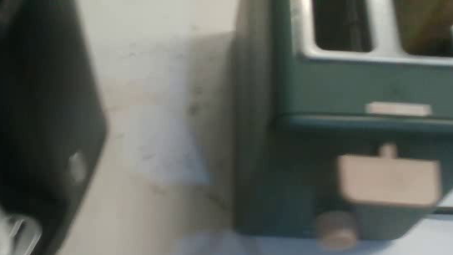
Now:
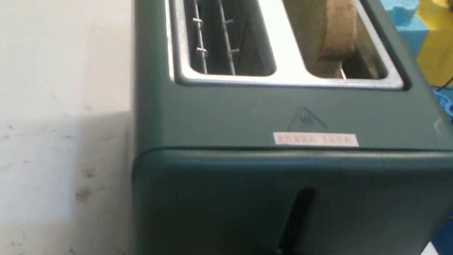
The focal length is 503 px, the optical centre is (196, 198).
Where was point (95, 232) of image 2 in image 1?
[204, 142]
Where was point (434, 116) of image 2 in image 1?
out of view
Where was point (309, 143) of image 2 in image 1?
[394, 112]
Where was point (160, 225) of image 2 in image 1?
[279, 159]
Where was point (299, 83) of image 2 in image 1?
[393, 59]
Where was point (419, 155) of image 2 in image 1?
out of view
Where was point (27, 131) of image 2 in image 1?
[146, 49]
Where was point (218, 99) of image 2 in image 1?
[331, 72]
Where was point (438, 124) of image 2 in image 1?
out of view
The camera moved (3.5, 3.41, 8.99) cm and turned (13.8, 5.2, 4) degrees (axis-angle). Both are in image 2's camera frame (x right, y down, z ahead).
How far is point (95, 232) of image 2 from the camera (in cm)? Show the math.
Match in image 1: (204, 142)
Lens distortion: small
Corrected for the turn = (204, 142) rotated by (-13.8, -5.2, -4) degrees = (158, 265)
Parallax in x = 158 − 95 = 63 px
Pixels from centre = 158 − 196 = -38 px
Depth = (focal length × move right − pixels from centre × move ahead) / parallax = (503 × 3.5 − (-38) × 8.99) / 63 = (1760.5 − (-341.62)) / 63 = 2102.12 / 63 = 33.4 cm
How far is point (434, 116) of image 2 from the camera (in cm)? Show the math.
Match in image 1: out of view, so can't triangulate
Estimated depth ≈ 20.0 cm
